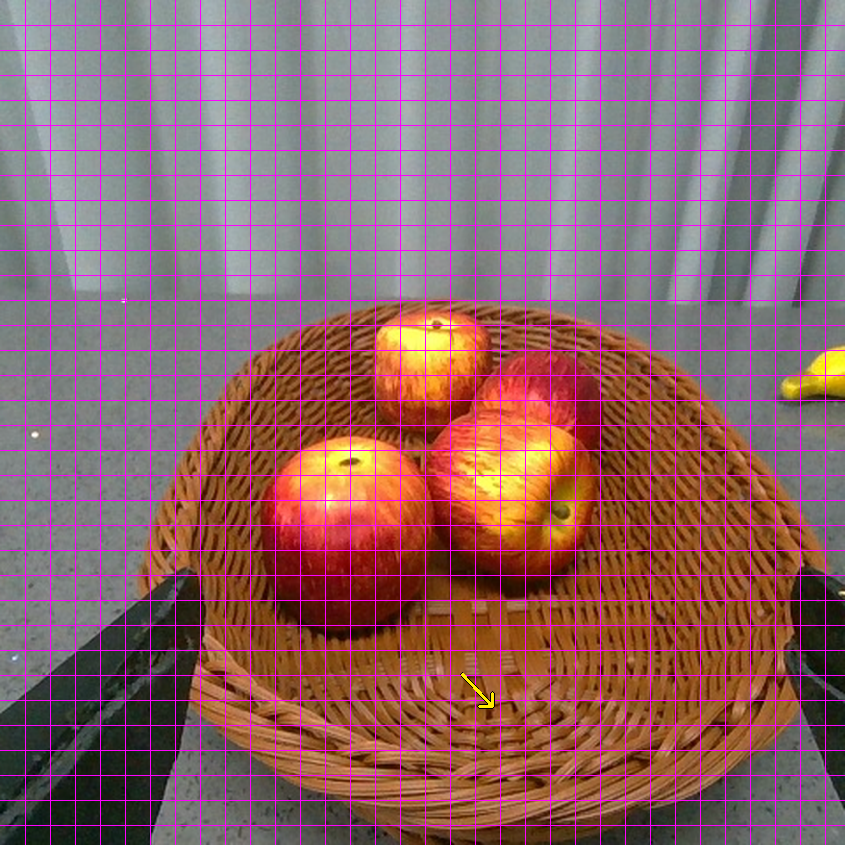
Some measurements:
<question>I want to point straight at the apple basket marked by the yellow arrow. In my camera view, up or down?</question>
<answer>Down</answer>
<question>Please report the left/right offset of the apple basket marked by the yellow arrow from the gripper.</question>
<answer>Right by 1.6cm</answer>
